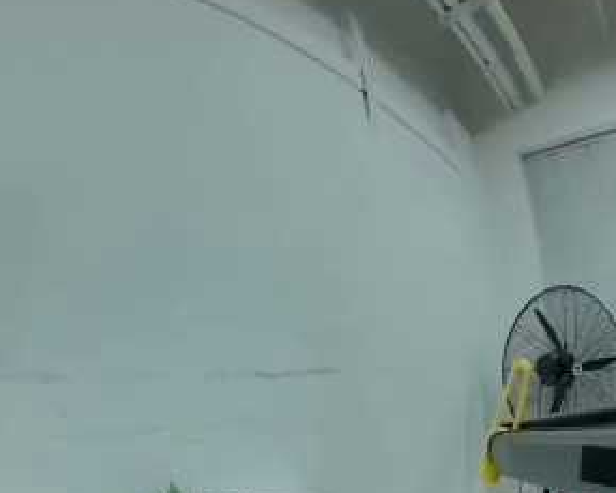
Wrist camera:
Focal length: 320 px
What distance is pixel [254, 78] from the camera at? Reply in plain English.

In camera coordinates, pixel [254, 78] has a depth of 38.6 inches.

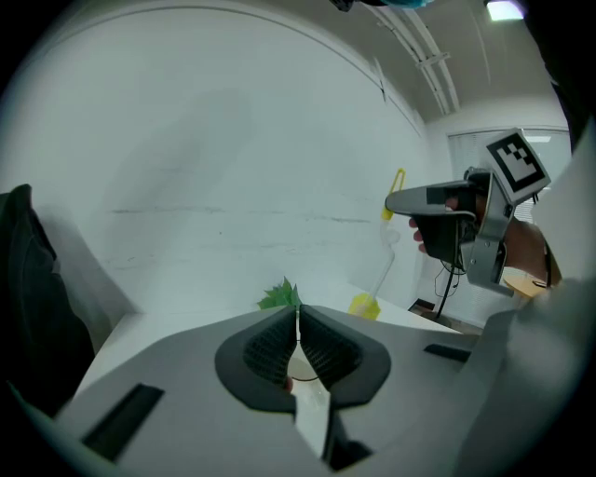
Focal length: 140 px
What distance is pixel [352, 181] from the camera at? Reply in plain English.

In camera coordinates, pixel [352, 181] has a depth of 23.9 inches.

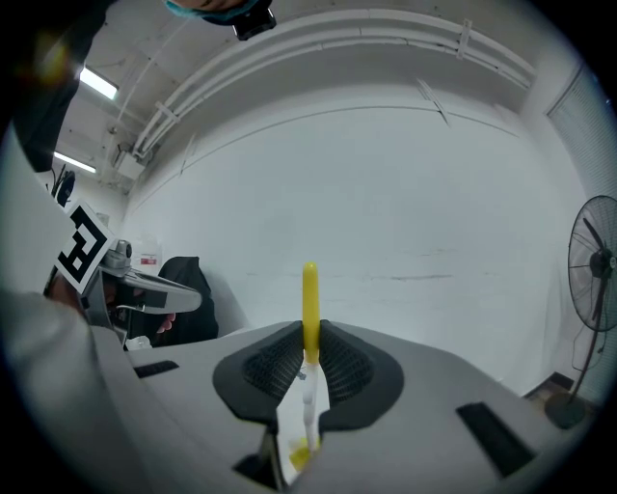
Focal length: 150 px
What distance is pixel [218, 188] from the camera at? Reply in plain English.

In camera coordinates, pixel [218, 188] has a depth of 38.4 inches.

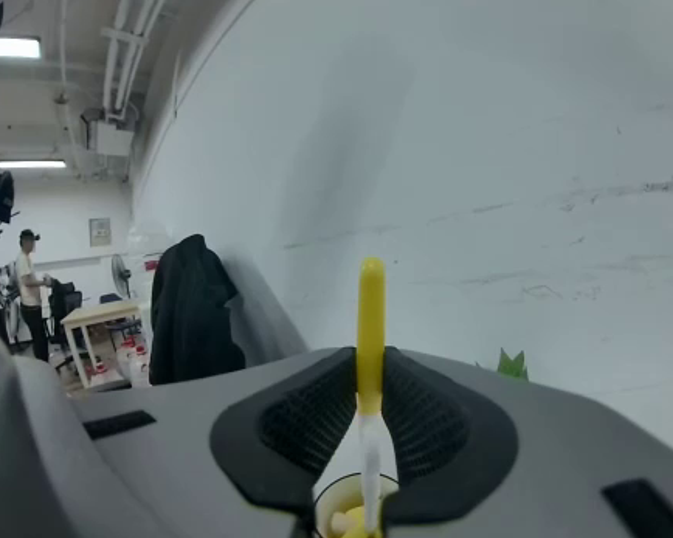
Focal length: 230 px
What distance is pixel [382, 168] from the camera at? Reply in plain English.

In camera coordinates, pixel [382, 168] has a depth of 15.9 inches.

